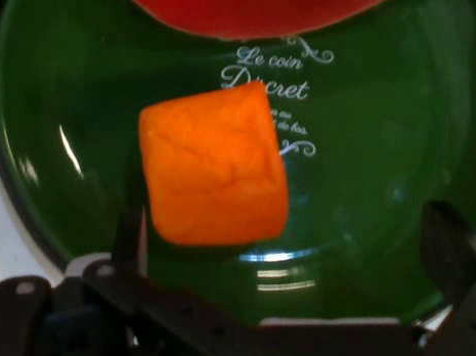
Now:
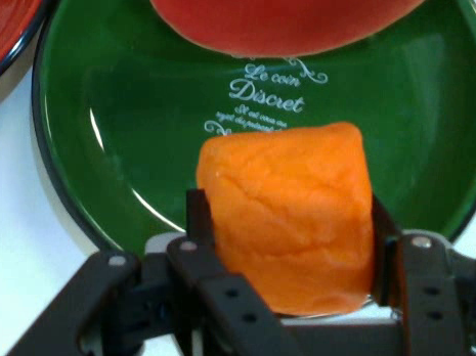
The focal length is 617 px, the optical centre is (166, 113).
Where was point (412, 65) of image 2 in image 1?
[430, 35]
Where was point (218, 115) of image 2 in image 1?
hidden
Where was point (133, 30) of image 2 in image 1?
[102, 18]
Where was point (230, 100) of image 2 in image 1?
hidden
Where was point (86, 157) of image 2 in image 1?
[57, 174]
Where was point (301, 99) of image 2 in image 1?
[305, 84]
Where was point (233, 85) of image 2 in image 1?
[225, 73]
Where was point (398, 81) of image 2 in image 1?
[416, 54]
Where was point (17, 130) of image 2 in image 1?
out of view
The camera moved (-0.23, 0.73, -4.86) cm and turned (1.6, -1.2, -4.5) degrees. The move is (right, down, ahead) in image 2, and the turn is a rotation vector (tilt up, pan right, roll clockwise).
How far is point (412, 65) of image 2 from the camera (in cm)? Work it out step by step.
In image 1: (430, 35)
Lens distortion: small
With the camera's turn undone = (430, 35) rotated by (-1.6, 1.2, 4.5) degrees = (449, 73)
Disparity in x = 449 − 412 = 37 px
Pixels from centre = 449 − 166 = 283 px
Depth = (focal length × move right − pixels from centre × move ahead) ÷ disparity = (617 × (-0.23) − 283 × (-4.86)) ÷ 37 = (-141.91 − (-1375.38)) ÷ 37 = 1233.47 ÷ 37 = 33.3 cm
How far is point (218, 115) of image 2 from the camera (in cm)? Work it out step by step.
In image 1: hidden, so can't triangulate
Depth ≈ 32.2 cm
